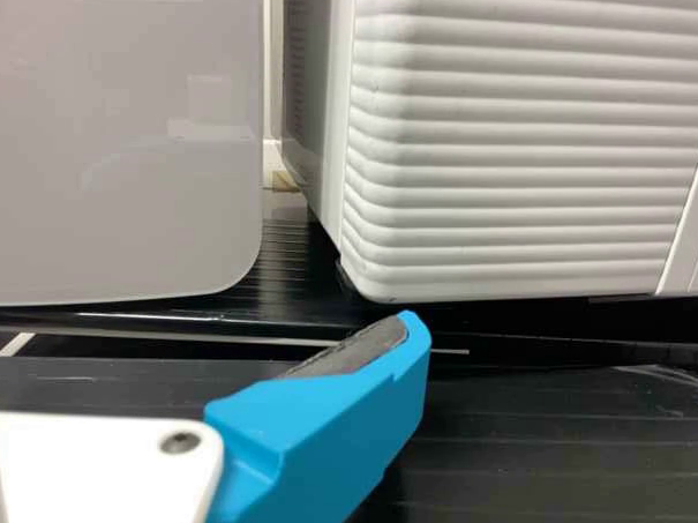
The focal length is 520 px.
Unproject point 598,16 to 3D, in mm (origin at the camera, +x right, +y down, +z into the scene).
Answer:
(97, -95, 205)

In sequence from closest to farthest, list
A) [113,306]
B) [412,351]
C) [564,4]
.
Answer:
[412,351]
[564,4]
[113,306]

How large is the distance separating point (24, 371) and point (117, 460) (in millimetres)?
215

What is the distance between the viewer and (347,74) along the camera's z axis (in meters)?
0.238

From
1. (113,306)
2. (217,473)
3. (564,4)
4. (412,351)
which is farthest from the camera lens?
(113,306)

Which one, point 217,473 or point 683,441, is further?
point 683,441

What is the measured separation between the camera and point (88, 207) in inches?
9.91

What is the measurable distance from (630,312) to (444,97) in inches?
7.75

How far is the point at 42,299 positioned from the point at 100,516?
0.244 meters

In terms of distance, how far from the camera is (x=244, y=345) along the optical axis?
28.7 cm

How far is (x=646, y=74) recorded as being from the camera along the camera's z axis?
21.7 centimetres

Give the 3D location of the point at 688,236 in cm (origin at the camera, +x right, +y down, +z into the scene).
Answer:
(16.3, -1.2, 25.4)

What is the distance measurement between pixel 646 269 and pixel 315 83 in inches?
8.11

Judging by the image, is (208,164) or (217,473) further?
(208,164)

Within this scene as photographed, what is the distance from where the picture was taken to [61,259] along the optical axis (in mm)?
261

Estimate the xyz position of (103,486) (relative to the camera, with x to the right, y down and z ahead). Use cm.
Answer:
(-3.1, 2.8, 6.5)

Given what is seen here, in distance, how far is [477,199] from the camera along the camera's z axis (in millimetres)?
229

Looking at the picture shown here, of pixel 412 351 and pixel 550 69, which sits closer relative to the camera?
pixel 412 351

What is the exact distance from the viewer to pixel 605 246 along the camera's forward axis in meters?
0.251

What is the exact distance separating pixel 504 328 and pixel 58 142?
0.804 ft

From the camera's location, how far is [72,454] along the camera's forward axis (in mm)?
70

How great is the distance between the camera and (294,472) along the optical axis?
0.083 m

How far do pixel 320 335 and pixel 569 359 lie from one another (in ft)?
0.454
